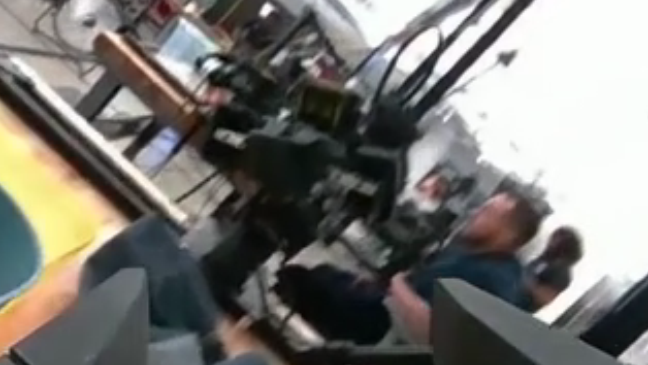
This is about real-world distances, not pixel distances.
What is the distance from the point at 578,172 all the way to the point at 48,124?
3833 mm

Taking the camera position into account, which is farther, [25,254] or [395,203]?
[395,203]

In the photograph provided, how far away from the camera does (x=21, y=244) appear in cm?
29.5

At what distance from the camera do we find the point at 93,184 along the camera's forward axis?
752 mm

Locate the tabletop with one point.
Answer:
(50,314)

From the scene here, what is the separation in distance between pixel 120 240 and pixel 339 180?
199 millimetres

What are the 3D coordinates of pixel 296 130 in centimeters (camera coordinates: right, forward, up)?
(-2.7, 61.2, 4.7)

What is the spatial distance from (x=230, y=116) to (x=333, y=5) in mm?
3978

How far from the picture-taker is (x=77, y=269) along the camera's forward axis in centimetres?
55.9

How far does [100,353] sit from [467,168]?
412.8cm

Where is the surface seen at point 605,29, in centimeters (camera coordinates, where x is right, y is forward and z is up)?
(161.7, 405.8, 88.3)

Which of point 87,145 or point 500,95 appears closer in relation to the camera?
point 87,145

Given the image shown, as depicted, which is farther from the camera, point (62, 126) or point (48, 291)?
point (62, 126)

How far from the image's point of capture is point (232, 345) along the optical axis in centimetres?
70.1

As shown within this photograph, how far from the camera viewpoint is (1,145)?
0.500m

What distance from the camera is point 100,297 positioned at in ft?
0.295

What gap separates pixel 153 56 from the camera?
1.884 metres

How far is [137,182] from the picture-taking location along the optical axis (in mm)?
840
